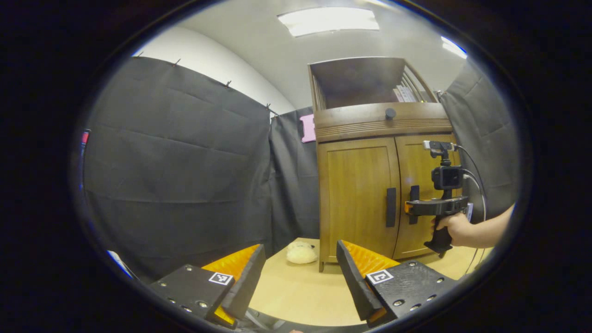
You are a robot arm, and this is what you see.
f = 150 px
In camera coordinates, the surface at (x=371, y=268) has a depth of 0.069 m.
